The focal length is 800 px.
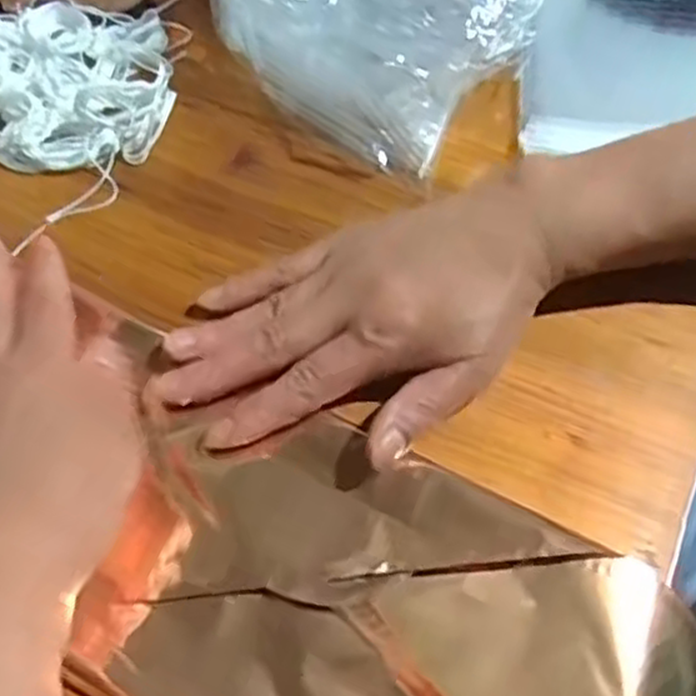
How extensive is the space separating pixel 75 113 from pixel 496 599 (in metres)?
0.303

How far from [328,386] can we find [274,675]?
10.8 cm

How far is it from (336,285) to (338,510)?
3.61 inches

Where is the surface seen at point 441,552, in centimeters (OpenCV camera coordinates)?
(3.5, 7.7, 30.3)

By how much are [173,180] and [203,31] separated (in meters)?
0.118

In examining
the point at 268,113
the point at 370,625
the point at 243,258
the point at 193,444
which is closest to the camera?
the point at 370,625

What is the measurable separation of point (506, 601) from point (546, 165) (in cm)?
18.6

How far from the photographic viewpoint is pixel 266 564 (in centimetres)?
30.2

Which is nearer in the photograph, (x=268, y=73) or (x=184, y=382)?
(x=184, y=382)

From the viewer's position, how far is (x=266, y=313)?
13.60 inches

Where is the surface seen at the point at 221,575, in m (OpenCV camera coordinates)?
(-0.047, 0.085, 0.301)

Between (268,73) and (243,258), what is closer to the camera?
(243,258)

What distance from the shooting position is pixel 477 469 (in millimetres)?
328

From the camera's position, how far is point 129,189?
398mm

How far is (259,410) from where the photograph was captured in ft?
1.063

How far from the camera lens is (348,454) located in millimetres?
328

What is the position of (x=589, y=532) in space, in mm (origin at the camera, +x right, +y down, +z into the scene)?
(94, 72, 313)

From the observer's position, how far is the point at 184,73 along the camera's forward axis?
1.449 feet

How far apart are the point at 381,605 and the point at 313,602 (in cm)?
2.5

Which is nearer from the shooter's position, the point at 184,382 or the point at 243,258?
the point at 184,382

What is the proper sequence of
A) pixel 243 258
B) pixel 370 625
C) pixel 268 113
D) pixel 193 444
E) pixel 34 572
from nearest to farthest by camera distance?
pixel 34 572 < pixel 370 625 < pixel 193 444 < pixel 243 258 < pixel 268 113

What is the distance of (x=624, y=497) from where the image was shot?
0.324m

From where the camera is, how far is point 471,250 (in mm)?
333
